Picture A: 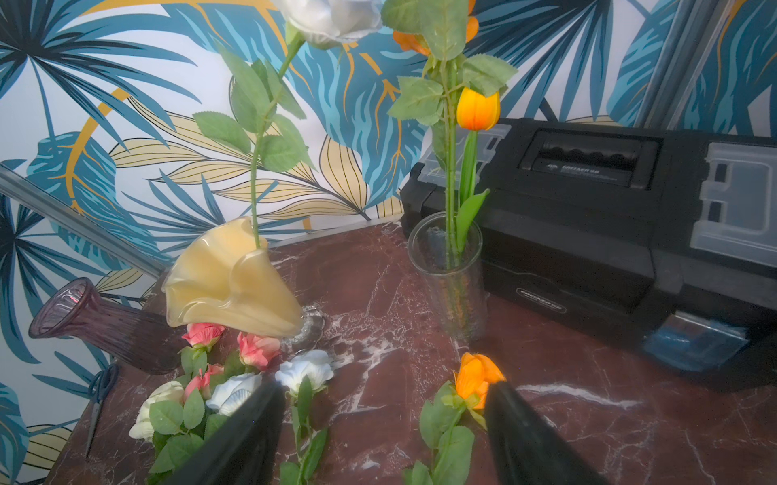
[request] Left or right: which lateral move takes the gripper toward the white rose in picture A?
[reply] left
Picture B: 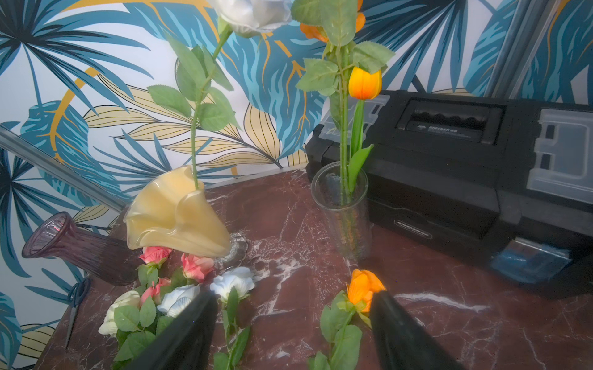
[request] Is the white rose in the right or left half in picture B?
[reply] left
